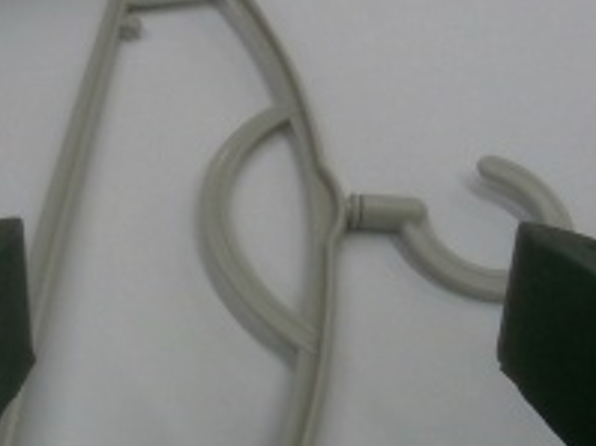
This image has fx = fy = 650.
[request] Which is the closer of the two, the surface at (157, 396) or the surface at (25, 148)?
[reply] surface at (157, 396)
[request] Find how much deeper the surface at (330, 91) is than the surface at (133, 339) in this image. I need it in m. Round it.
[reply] 0.10
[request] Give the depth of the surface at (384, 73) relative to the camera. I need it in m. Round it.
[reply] 0.31
